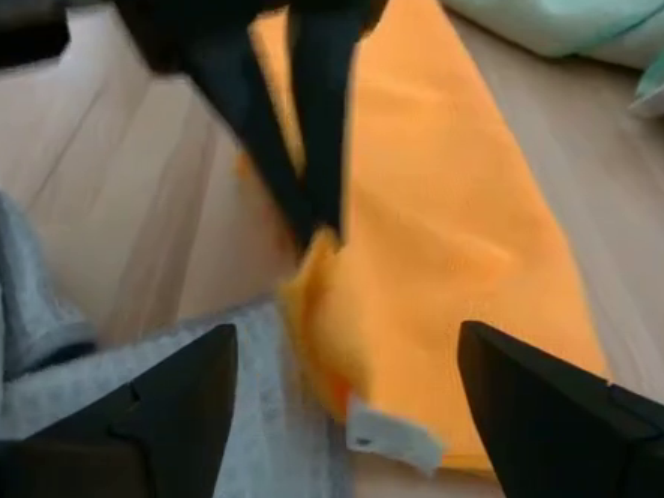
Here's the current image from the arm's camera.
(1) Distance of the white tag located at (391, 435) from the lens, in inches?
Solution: 5.5 inches
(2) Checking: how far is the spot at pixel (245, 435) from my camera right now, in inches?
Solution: 5.8 inches
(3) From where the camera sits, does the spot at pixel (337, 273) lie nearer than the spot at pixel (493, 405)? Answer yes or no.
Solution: no
